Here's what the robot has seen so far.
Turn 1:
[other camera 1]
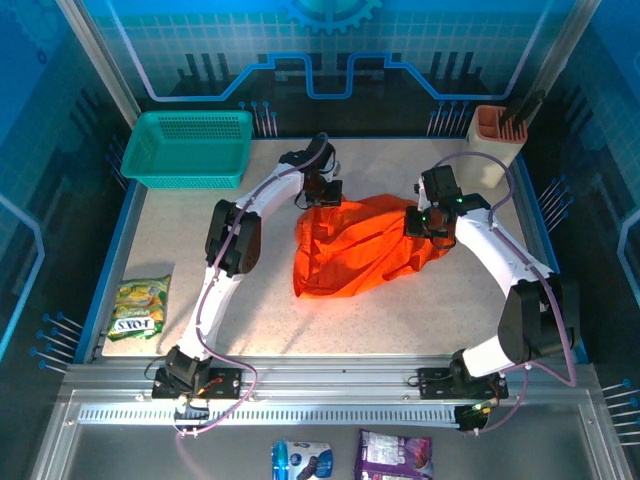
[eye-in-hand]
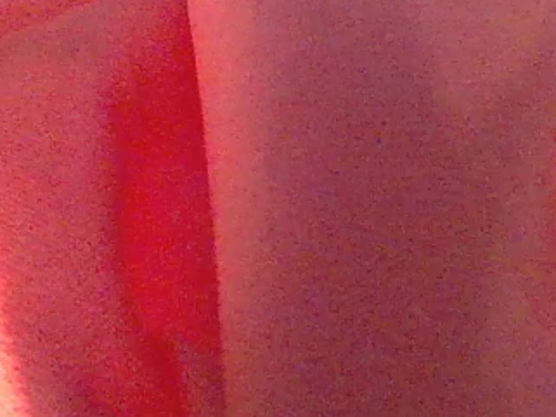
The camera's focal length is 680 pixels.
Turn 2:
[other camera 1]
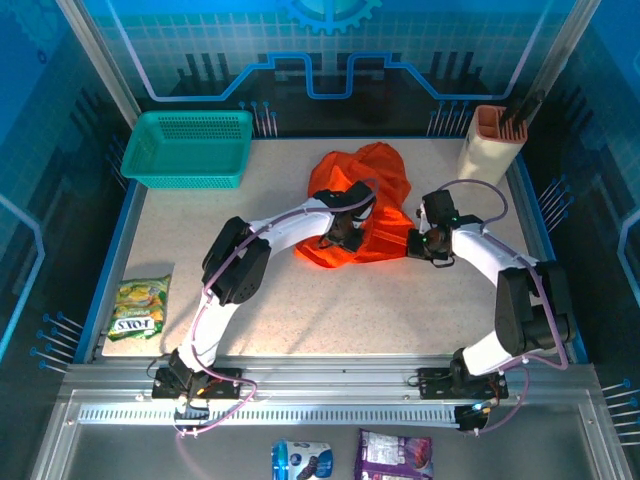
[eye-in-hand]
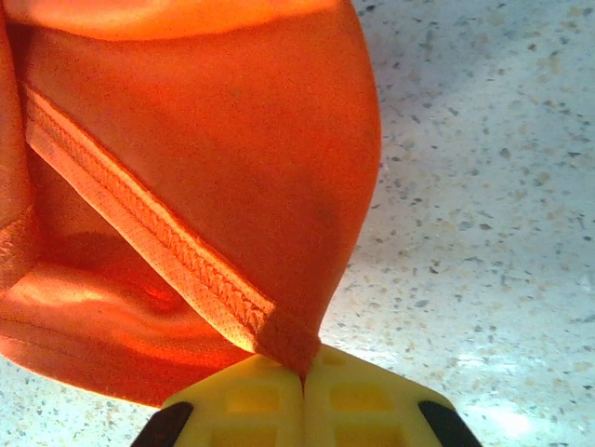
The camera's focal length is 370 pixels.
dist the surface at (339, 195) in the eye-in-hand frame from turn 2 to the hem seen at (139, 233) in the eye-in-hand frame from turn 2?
About 6.1 centimeters
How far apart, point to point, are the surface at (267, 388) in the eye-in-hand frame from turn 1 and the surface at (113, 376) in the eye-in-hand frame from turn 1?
About 1.7 centimeters
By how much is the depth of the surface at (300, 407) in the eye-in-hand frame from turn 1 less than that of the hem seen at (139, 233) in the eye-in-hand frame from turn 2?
3.0 centimeters
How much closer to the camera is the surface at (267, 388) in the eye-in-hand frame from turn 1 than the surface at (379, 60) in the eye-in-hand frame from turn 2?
4.5 centimeters
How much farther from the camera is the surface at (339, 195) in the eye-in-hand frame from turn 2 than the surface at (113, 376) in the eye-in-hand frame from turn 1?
3.8 centimeters
